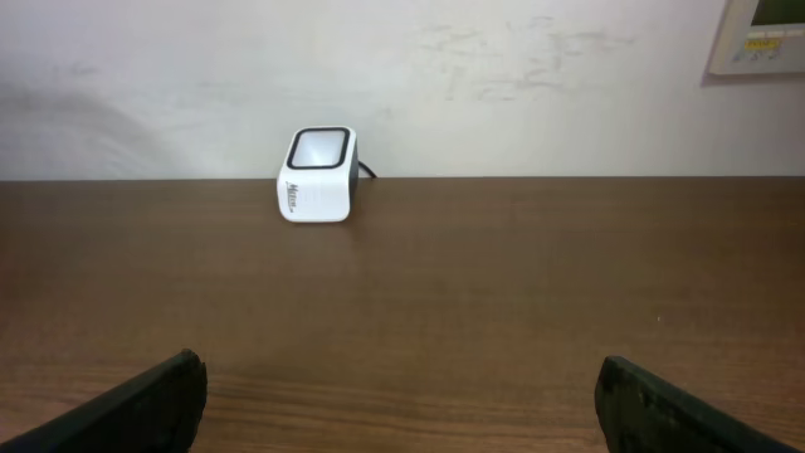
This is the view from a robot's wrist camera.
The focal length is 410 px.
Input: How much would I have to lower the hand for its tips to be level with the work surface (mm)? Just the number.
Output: 168
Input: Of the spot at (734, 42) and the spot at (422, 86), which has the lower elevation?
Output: spot at (422, 86)
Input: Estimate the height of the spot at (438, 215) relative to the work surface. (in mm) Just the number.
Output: 0
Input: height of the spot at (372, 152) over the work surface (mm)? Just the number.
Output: 38
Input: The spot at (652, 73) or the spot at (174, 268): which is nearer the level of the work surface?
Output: spot at (174, 268)
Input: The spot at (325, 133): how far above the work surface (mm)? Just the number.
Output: 88
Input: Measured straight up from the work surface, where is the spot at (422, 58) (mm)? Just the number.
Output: 170
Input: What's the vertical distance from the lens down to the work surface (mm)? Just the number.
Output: 245
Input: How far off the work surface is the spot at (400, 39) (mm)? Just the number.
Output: 195
